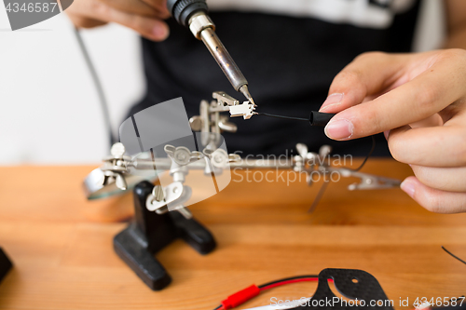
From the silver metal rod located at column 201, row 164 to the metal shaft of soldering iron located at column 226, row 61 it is 7.1 cm.
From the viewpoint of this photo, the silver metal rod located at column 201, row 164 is 26.2 cm away.
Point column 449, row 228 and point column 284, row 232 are 12.7 cm apart.
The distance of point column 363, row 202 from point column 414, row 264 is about 7.4 cm.
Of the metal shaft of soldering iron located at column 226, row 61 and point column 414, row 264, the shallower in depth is the metal shaft of soldering iron located at column 226, row 61.
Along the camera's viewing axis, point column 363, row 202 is 33.9 cm out.
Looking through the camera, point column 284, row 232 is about 31.3 cm away.
